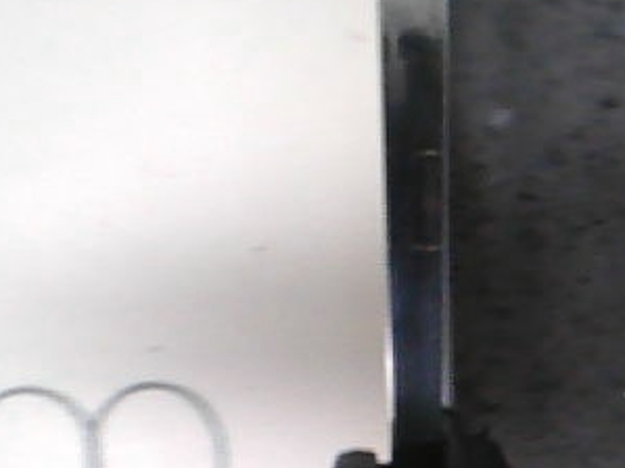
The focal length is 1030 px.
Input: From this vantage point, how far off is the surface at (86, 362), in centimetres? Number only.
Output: 18.7
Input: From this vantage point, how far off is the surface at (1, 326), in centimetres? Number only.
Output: 18.7
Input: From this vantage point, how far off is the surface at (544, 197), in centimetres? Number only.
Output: 18.3
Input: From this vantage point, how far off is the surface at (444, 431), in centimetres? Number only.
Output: 11.7
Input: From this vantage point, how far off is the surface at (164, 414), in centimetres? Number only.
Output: 18.7
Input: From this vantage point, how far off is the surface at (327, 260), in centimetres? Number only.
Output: 18.4
